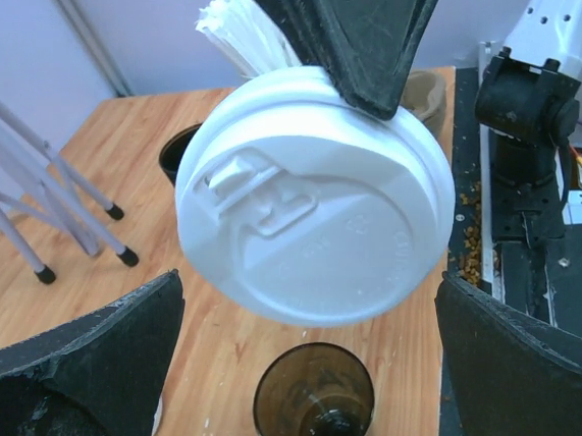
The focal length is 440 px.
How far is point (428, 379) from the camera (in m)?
0.395
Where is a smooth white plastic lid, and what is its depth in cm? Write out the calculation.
Pixel: (316, 193)
Endpoints: (190, 141), (436, 264)
Size in the image = √((436 - 190)² + (264 - 141)²) = 275 px
Physical size ≈ 7.9 cm
Distance = focal length · physical size / size in the image = 440 · 7.9 / 275 = 12.6 cm
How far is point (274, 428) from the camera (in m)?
0.333
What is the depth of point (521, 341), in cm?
9.0
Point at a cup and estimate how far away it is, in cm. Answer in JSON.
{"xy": [313, 410], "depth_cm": 39.0}
